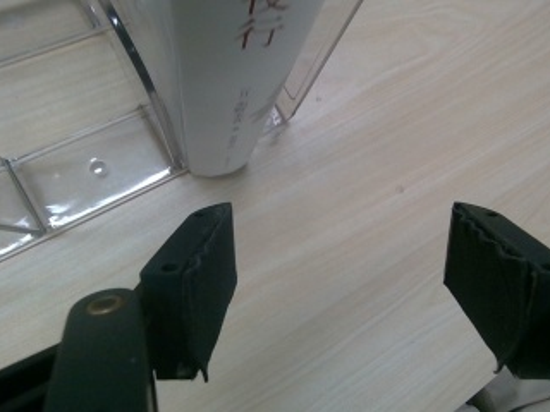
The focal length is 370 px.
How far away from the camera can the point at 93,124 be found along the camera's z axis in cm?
22.8

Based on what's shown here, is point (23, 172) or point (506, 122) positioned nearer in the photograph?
point (23, 172)

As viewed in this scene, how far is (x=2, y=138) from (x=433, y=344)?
0.29 metres

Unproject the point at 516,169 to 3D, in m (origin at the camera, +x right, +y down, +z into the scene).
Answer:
(0.190, -0.029, 0.277)

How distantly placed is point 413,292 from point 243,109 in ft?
0.60

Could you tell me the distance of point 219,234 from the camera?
91 mm

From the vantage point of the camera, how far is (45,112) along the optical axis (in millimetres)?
224

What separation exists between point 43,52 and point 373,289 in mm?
248

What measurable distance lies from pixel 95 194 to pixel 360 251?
0.17 m

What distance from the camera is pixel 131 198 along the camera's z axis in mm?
226

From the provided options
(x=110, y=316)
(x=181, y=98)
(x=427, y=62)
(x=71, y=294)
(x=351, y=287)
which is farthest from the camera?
(x=427, y=62)

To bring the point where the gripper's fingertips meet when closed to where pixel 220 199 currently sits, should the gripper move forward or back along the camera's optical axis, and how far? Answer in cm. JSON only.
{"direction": "forward", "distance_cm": 12.3}

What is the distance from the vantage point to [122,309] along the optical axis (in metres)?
0.07

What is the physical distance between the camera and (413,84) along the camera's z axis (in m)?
0.27

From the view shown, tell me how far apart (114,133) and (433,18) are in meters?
0.25

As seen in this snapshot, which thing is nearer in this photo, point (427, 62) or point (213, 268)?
point (213, 268)

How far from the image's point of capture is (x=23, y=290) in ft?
0.69

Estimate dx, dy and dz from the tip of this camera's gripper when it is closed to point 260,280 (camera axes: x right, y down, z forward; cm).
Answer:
(-2.8, 3.9, 12.1)

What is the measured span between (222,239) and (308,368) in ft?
0.56

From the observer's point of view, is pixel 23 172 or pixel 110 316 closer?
pixel 110 316

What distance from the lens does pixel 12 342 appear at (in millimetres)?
205

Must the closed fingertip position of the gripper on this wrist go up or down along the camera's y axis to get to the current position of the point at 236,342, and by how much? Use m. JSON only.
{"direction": "down", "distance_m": 0.074}

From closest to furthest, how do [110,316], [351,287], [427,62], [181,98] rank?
[110,316], [181,98], [351,287], [427,62]

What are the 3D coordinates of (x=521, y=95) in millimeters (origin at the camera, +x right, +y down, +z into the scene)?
(201, -91, 287)

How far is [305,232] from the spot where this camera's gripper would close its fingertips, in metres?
0.13

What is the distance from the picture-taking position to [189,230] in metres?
0.09

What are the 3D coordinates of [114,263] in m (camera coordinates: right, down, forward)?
(-0.091, 0.033, 0.220)
